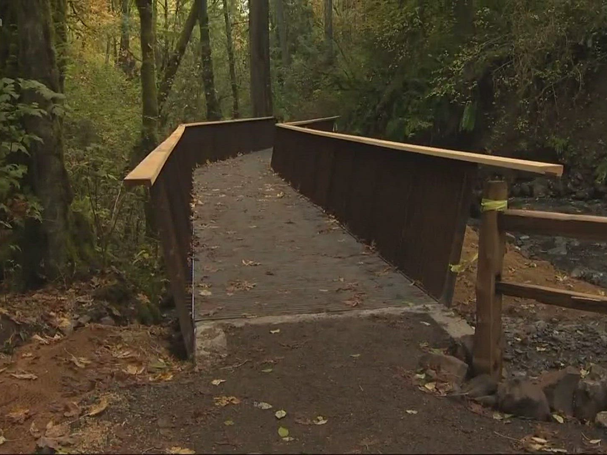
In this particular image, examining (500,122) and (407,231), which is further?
(500,122)

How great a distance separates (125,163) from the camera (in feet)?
47.3

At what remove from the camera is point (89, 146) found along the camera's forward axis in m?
10.1

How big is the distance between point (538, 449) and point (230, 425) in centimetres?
161

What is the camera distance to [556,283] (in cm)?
875

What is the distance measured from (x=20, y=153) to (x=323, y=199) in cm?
471

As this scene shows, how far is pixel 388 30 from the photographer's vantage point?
22.8 metres

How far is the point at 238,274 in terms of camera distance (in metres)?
6.98

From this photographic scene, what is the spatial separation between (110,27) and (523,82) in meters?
12.4

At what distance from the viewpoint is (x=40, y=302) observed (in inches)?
264

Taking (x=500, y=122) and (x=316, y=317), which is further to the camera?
(x=500, y=122)

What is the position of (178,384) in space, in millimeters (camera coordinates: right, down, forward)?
(-787, 997, 4281)

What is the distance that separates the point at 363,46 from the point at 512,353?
20889mm

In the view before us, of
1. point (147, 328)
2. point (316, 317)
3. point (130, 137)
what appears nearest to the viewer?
point (316, 317)

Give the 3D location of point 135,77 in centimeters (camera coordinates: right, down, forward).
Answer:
(-582, -519, 2348)

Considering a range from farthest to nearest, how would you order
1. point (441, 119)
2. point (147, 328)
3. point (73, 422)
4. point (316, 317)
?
1. point (441, 119)
2. point (147, 328)
3. point (316, 317)
4. point (73, 422)

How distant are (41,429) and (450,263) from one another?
10.9ft

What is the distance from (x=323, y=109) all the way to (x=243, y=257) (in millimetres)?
22084

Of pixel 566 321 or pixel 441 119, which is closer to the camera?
pixel 566 321

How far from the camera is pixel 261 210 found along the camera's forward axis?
35.3 ft

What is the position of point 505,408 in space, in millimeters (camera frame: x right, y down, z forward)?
(1141, 1026, 3743)

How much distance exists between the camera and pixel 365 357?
182 inches

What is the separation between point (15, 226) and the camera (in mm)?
7349
